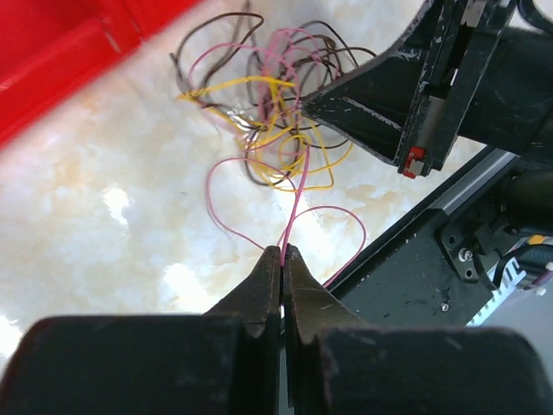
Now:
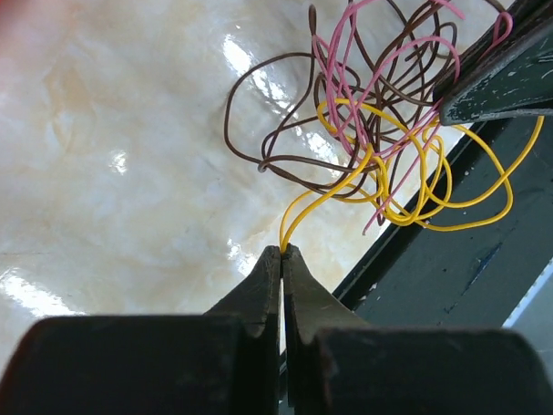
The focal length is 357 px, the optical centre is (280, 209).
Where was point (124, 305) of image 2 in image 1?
hidden
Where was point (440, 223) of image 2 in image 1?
hidden
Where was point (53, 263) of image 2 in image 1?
[21, 291]
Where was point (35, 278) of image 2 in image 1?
[4, 300]
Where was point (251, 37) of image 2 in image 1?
[207, 158]
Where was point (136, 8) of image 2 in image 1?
[129, 129]
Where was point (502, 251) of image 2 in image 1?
hidden
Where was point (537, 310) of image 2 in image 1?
hidden
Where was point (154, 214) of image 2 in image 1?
[107, 269]
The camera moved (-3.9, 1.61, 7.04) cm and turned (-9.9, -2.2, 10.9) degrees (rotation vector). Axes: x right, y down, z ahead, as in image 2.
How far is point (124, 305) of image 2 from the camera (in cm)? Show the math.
Match in image 1: hidden, so can't triangulate
Estimated depth: about 18.0 cm
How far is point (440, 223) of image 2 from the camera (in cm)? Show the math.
Match in image 1: hidden, so can't triangulate
Estimated depth: about 23.9 cm
